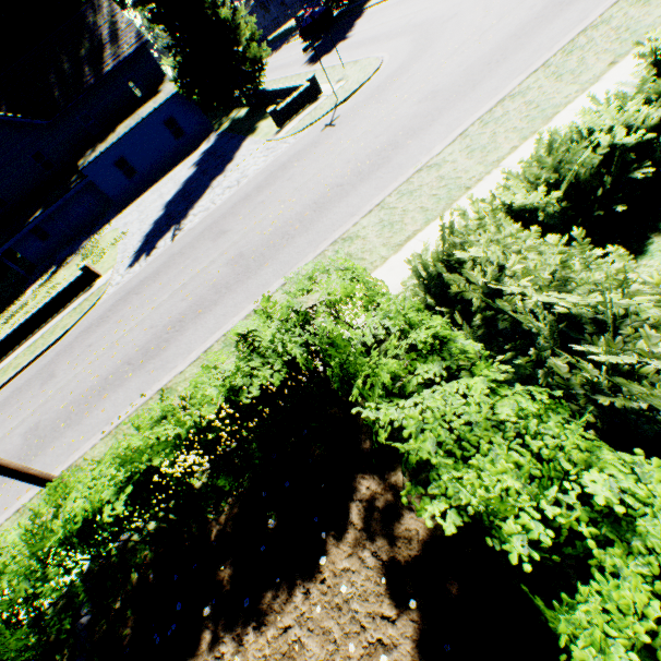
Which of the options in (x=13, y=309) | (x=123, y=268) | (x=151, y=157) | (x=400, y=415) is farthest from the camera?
(x=151, y=157)

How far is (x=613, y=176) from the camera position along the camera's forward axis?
4623mm

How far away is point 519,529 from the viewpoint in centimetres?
198

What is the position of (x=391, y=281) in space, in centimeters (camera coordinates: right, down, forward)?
(112, -89, 646)

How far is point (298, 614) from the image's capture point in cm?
389

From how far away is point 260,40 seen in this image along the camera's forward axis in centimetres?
5700

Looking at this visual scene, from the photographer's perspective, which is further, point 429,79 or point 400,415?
point 429,79

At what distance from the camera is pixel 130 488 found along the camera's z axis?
13.3 ft

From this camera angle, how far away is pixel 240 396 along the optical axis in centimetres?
410

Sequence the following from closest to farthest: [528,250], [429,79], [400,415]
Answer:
[400,415] < [528,250] < [429,79]

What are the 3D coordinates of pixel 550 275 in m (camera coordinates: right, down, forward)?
(2.43, -0.60, 3.83)

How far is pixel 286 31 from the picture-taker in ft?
183

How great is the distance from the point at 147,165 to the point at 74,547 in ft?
103

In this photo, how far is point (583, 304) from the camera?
331cm

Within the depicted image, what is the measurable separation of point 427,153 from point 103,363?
1132cm

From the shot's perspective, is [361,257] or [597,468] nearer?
[597,468]

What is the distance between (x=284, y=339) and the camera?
14.2ft

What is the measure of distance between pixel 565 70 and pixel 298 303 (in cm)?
801

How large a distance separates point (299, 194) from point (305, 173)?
136cm

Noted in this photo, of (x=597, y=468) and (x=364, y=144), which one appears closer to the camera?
(x=597, y=468)

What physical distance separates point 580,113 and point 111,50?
3764cm

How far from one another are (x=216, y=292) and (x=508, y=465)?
365 inches

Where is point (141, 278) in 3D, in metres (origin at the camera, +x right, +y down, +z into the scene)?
(-7.75, -2.10, 14.47)
